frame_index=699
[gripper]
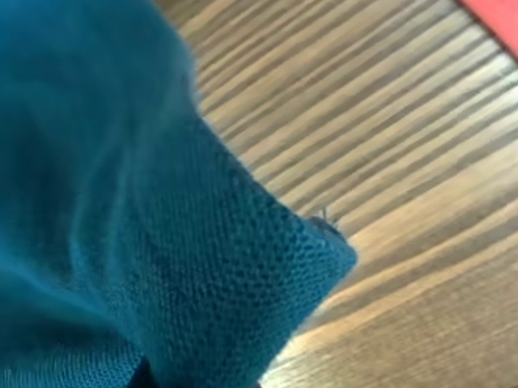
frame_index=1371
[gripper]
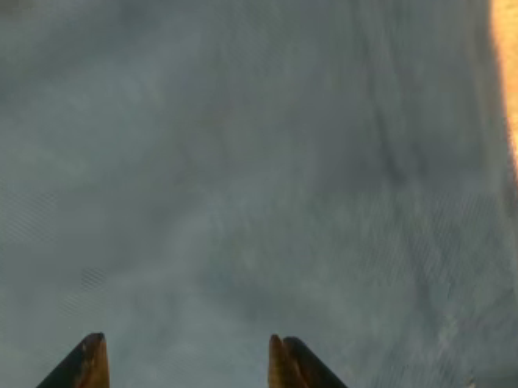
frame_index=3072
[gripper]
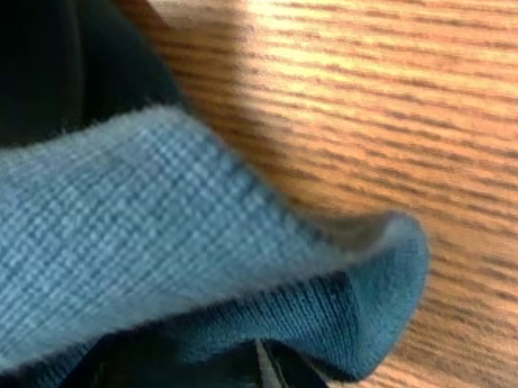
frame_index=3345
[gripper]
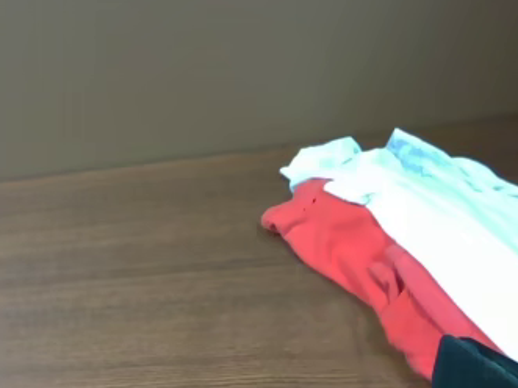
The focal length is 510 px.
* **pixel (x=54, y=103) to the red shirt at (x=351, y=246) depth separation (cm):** 17
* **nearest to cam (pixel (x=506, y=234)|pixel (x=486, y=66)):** pixel (x=506, y=234)
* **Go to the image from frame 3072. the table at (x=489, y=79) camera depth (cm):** 9
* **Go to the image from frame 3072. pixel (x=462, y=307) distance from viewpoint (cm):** 10
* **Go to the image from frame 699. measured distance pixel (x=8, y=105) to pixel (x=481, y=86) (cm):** 17
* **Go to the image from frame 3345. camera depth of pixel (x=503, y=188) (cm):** 41
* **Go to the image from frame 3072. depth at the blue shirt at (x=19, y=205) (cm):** 6
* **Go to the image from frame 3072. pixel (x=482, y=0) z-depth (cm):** 9
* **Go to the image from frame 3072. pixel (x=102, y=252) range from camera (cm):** 6
